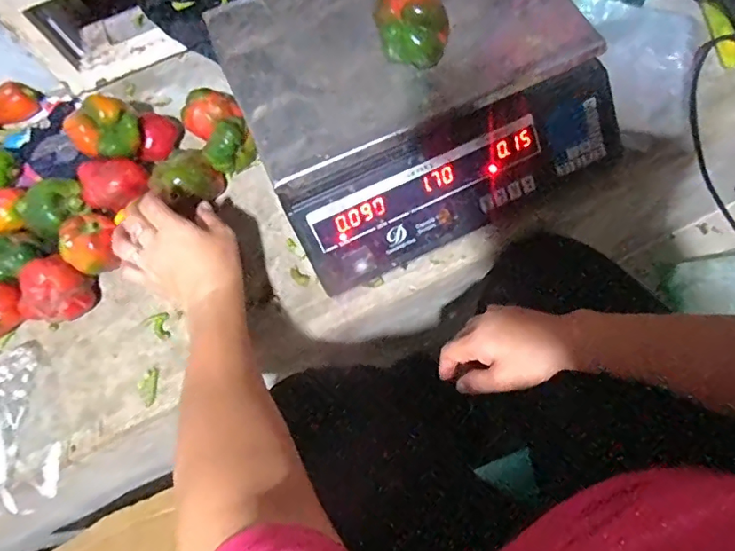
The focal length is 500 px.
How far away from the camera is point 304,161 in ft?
1.47

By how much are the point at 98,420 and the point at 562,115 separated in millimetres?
537

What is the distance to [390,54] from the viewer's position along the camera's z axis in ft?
1.48

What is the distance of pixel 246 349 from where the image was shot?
395 millimetres

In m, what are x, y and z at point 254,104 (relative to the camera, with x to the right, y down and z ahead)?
(-0.104, -0.162, 0.476)

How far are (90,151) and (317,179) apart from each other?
258 mm

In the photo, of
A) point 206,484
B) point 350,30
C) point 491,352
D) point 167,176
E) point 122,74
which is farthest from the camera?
point 122,74

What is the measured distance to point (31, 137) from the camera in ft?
2.04

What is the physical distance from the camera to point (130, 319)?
1.786ft

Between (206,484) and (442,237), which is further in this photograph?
(442,237)

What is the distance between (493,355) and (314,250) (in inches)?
7.43

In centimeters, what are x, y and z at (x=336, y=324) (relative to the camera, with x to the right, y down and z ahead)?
(-2.9, 4.8, 51.8)

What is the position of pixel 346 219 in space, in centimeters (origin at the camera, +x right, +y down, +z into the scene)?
(-1.8, -5.4, 47.4)

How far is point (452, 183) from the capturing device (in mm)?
478

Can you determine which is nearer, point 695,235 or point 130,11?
point 130,11

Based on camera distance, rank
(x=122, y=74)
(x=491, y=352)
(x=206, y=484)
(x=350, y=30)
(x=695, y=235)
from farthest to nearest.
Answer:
(x=695, y=235), (x=122, y=74), (x=350, y=30), (x=491, y=352), (x=206, y=484)

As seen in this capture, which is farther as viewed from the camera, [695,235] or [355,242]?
[695,235]

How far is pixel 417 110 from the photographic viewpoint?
1.477 ft

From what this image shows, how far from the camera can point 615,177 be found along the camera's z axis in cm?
51.8

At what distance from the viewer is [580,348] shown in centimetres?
39.9

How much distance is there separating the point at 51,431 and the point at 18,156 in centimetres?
31.6

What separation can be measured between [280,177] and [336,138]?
0.198ft

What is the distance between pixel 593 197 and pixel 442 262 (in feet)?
0.59
